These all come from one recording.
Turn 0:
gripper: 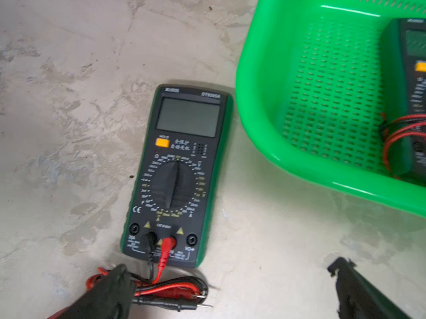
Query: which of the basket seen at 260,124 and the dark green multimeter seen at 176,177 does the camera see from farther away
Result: the dark green multimeter
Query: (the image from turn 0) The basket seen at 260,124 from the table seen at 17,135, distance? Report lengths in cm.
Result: 30.3 cm
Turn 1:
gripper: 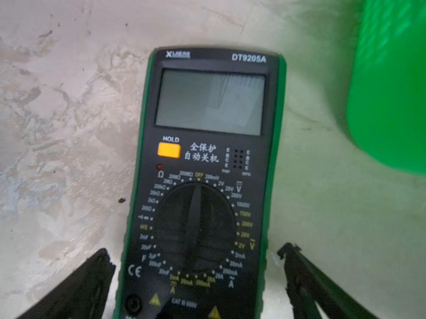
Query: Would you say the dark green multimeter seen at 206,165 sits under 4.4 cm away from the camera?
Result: no
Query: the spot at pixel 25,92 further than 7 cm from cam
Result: yes
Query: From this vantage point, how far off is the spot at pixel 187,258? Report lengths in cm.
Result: 9.6 cm
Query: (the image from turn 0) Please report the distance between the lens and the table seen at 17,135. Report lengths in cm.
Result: 28.1 cm
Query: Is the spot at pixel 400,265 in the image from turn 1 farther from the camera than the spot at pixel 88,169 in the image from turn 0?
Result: no
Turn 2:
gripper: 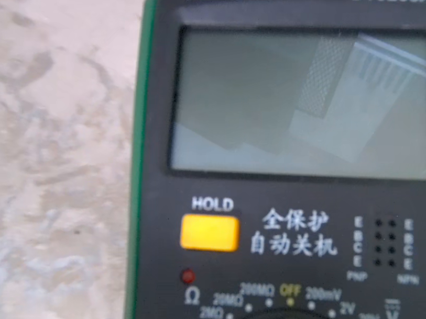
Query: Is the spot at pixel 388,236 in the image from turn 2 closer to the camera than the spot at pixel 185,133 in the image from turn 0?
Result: yes
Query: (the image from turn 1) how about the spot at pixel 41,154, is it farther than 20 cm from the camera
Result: no
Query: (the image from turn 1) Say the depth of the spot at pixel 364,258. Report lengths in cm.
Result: 12.5 cm
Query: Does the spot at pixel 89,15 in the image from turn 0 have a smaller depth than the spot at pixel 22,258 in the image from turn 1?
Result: no
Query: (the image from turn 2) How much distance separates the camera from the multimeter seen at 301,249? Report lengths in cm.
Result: 7.5 cm
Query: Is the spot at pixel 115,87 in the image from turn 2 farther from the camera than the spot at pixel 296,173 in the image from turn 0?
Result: yes
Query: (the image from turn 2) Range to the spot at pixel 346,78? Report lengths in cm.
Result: 8.4 cm
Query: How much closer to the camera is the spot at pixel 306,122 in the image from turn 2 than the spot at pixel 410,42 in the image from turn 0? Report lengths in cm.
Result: 12.0 cm
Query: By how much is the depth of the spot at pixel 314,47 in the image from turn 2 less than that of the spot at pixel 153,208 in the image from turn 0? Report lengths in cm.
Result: 12.4 cm
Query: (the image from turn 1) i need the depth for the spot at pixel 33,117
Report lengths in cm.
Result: 13.7 cm
